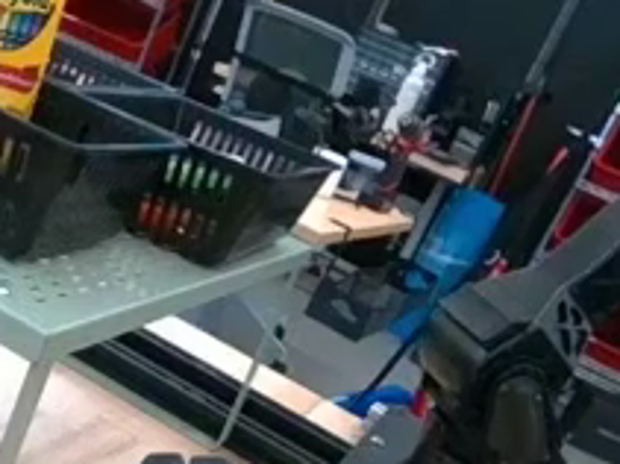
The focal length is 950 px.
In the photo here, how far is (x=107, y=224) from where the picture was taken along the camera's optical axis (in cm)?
41.0

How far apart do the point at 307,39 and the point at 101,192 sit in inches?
97.97

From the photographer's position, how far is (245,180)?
1.461 feet

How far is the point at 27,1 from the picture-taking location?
0.393 meters

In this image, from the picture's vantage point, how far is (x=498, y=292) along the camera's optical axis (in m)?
0.615

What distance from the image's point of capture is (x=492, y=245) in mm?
3670

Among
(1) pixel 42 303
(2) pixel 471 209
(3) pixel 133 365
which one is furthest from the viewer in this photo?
(2) pixel 471 209

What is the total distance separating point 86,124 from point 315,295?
106.53 inches

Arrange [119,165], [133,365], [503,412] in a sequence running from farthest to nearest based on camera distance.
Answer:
1. [133,365]
2. [503,412]
3. [119,165]

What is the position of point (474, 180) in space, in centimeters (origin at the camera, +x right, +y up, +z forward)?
(57.9, 17.8, 374.7)

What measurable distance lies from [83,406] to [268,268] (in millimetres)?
177

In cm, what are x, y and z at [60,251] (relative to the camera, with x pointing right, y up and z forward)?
(-10.2, -0.7, 38.0)

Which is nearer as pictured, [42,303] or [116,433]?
[42,303]

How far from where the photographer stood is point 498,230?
146.17 inches

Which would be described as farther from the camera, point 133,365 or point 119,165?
point 133,365

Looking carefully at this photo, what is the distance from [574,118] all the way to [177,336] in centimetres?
318.6

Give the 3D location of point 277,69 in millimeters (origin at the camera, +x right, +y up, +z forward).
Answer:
(-104, 458, 2806)

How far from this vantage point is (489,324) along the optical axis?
0.591 metres

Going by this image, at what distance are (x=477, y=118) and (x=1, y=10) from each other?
11.409 feet

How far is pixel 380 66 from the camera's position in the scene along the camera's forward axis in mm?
3476

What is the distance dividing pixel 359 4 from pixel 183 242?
3507 millimetres

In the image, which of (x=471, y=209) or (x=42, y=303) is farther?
(x=471, y=209)

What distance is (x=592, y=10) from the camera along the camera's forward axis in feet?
12.218
